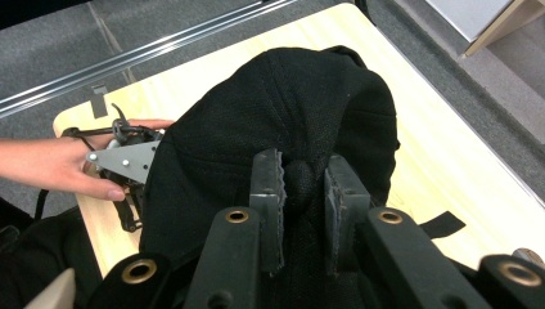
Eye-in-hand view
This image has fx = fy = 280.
- i need the depth for the spot at <473, 183>
Measure in centimetres. Format: JSON
- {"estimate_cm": 43.9}
- Can you tell how far the spot at <23, 268> is from the camera (centimetres)? Format: JSON
- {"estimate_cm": 40.5}
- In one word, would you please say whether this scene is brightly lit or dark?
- Bright
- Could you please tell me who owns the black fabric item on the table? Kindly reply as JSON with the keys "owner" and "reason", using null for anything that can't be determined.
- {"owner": null, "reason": "I'm sorry, but the photo doesn't show who owns the black fabric item."}
- Report the depth value at the cap near <283, 110>. Measure in centimetres. Format: JSON
- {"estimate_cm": 11.4}
- How much distance separates the camera from the spot at <75, 162> (centimetres)? Format: JSON
- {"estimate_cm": 31.4}
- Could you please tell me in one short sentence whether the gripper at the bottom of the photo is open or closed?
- The gripper is open, with a gap between its two jaws.
